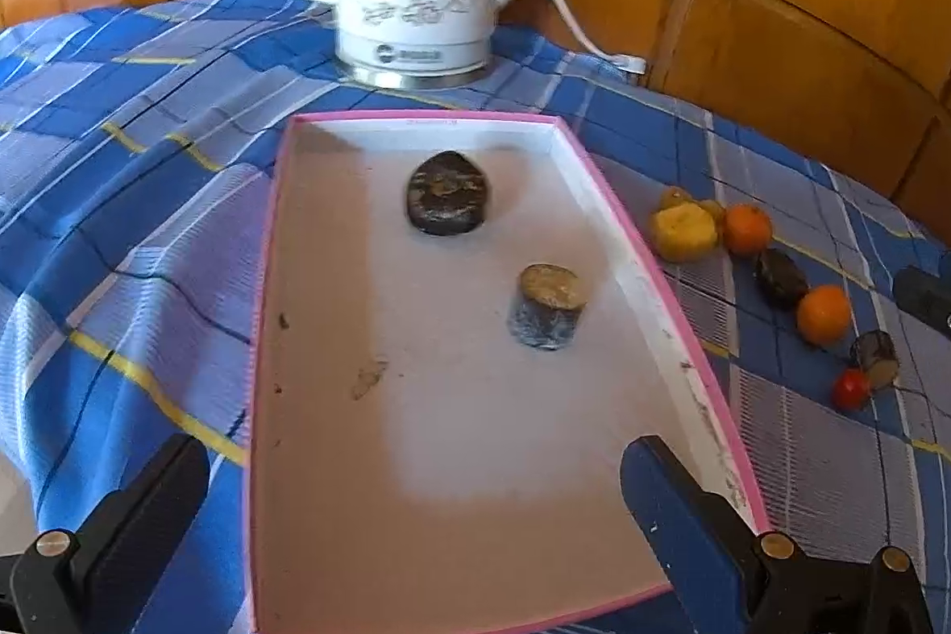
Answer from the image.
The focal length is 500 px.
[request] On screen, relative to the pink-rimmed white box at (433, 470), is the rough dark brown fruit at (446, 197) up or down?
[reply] up
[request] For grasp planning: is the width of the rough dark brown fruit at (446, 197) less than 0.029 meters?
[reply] nope
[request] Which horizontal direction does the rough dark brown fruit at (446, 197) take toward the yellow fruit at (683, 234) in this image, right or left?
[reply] right
